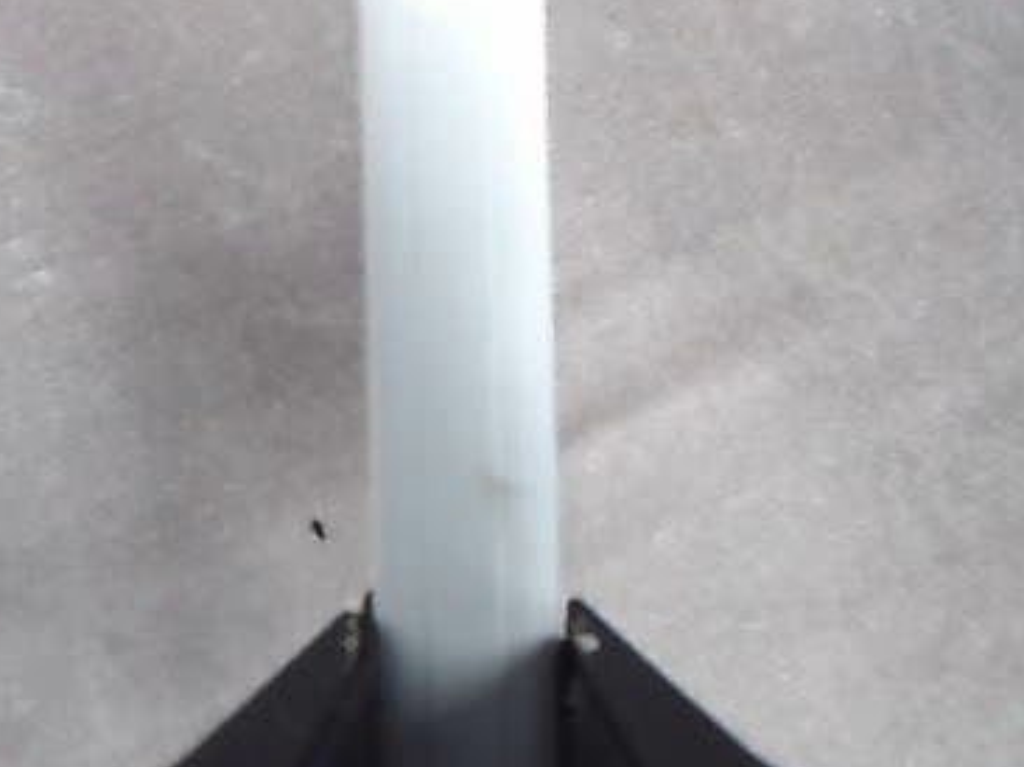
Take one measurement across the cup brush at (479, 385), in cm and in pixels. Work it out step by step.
Real size ≈ 1.7 cm
Endpoints: (368, 388), (556, 383)
Apparent size = √((556 - 368)² + (388 - 383)²) = 188 px
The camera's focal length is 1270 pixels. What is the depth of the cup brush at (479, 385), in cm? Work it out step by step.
Depth = focal length · real size / apparent size = 1270 · 1.7 / 188 = 11.5 cm
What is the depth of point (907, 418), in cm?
32.6
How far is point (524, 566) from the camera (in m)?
0.12
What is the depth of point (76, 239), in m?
0.33
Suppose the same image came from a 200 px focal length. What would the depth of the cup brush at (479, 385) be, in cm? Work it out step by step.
Depth = focal length · real size / apparent size = 200 · 1.7 / 188 = 1.8 cm
